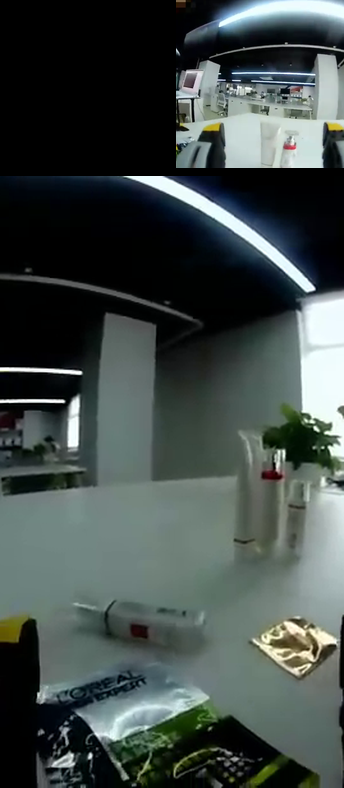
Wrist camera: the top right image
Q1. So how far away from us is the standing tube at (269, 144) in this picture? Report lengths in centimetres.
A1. Around 20.8 cm

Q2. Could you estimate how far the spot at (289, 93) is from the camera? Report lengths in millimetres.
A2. Around 4640 mm

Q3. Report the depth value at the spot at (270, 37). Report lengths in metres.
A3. Around 2.443 m

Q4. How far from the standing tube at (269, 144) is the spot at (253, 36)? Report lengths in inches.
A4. Around 112.1 in

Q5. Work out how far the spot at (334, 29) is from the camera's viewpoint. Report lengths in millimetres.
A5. Around 1324 mm

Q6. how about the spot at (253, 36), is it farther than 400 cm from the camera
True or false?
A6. False

